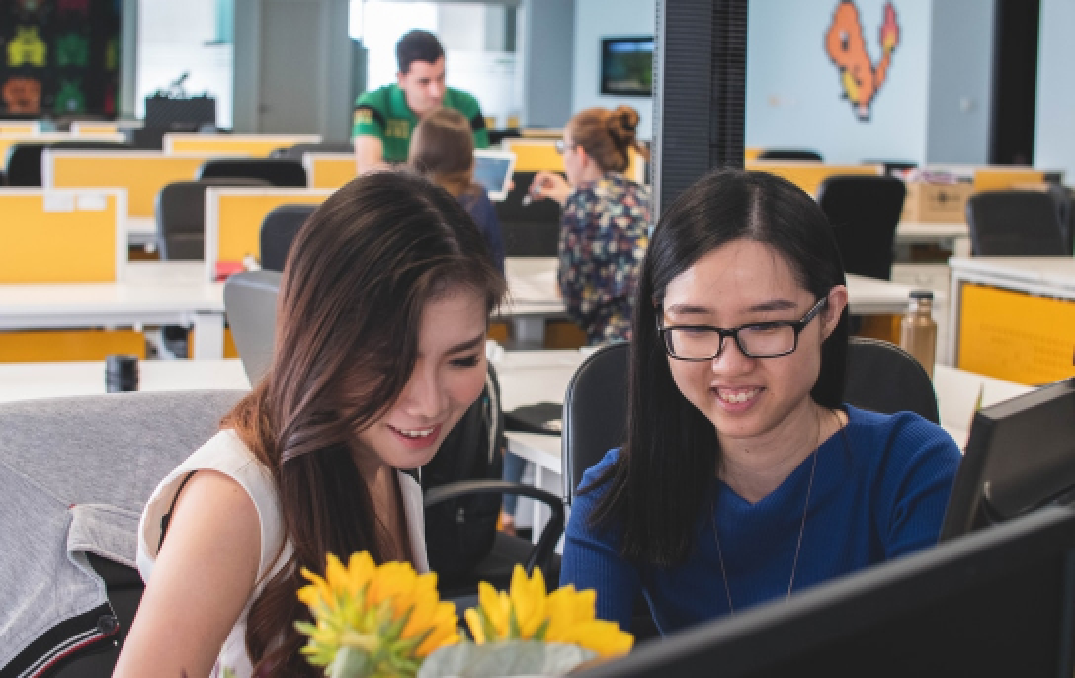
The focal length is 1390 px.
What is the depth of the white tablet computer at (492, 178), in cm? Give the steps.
Edge pixels: (495, 150), (495, 201)
True size ≈ 16.8 cm
Apparent size = 201 − 150 = 51 px
Depth = focal length × true size / apparent size = 1390 × 16.8 / 51 = 457.9 cm
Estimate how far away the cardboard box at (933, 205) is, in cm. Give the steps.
Edge pixels: (906, 190), (974, 192)
True size ≈ 31.3 cm
Apparent size = √((974 − 906)² + (192 − 190)²) = 68 px
Depth = focal length × true size / apparent size = 1390 × 31.3 / 68 = 639.8 cm
